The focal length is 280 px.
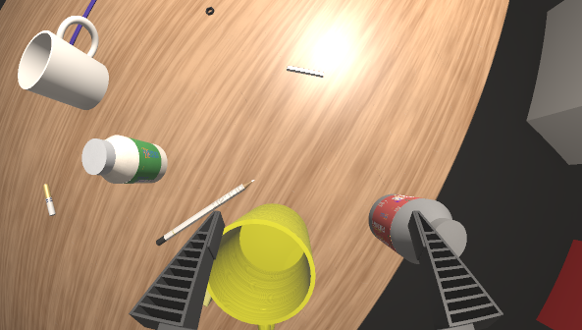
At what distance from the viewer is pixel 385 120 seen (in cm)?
29.2

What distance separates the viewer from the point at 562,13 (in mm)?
884

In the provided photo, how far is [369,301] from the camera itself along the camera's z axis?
282 millimetres

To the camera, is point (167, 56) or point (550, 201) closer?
point (167, 56)

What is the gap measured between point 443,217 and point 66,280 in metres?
0.470

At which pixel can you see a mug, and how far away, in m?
(263,267), 0.283 m

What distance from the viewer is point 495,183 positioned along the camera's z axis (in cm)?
102.1

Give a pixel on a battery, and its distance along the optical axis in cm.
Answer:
[48, 199], 29.0 cm

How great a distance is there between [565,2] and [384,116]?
1831 millimetres

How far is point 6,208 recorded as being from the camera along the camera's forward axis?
30.2 centimetres

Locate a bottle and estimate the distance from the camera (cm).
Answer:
(396, 217), 20.7 cm

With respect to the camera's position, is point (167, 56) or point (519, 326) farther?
point (519, 326)

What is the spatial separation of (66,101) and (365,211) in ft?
1.221

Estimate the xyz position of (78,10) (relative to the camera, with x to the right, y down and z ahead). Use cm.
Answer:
(-34.9, -24.4, 31.4)

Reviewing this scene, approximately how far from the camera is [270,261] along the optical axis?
0.284 m

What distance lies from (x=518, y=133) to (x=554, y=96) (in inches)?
10.35

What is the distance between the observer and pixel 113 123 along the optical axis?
30.1cm

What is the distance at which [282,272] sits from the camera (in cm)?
27.6

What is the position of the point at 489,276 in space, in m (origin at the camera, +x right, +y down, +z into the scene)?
(0.908, 0.524, 0.999)

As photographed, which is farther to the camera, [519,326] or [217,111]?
[519,326]

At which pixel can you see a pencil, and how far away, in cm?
(203, 212), 28.5 cm
